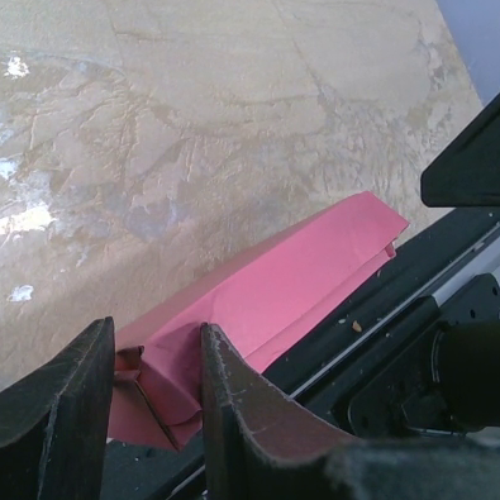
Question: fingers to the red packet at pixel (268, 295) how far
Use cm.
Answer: 4.0 cm

